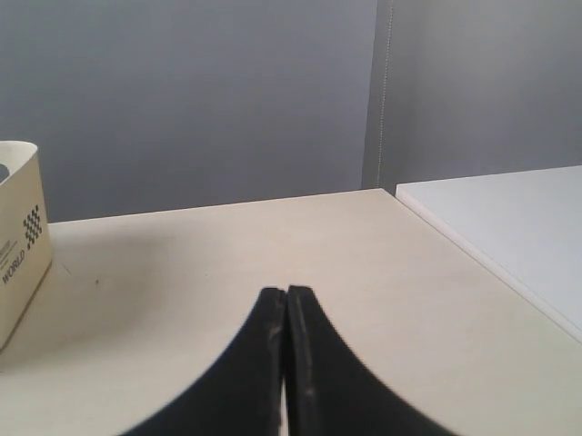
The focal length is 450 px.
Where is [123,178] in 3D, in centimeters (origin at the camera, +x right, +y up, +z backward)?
(-35.0, 4.4, -94.5)

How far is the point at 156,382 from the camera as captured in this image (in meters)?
0.378

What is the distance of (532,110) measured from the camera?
1.019m

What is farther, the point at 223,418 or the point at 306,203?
the point at 306,203

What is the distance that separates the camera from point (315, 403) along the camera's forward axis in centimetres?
6.7

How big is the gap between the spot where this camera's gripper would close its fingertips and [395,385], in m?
0.295

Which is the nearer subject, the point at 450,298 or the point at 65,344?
the point at 65,344

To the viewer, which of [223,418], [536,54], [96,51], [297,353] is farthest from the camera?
[536,54]

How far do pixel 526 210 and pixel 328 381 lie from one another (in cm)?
67.4

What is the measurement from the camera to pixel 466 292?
49.2cm

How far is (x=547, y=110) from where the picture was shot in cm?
102.6

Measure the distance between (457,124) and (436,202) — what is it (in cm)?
43.1

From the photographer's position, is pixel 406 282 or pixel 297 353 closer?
pixel 297 353

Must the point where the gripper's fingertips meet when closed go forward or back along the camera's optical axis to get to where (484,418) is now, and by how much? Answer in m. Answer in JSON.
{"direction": "forward", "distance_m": 0.225}

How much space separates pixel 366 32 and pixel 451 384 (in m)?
0.751

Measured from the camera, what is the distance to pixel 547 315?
0.456 metres

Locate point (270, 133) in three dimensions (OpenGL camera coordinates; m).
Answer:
(-0.042, 0.144, -0.983)

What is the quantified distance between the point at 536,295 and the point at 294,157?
63.5 centimetres

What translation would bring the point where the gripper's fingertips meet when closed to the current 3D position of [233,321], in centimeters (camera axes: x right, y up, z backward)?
(-5.6, -9.0, -32.9)

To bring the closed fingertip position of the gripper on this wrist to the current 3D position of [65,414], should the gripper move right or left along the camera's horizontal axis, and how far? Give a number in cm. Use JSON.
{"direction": "left", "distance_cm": 17.3}

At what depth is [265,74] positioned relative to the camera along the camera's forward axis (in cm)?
92.1

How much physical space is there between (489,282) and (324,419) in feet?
1.653

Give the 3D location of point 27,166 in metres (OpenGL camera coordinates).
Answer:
(-0.270, 0.034, -0.467)

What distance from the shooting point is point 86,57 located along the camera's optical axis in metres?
0.828

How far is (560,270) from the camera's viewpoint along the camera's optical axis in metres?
0.515

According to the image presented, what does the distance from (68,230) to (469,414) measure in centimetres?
54.1

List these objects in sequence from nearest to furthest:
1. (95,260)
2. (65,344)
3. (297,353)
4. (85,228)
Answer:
(297,353)
(65,344)
(95,260)
(85,228)
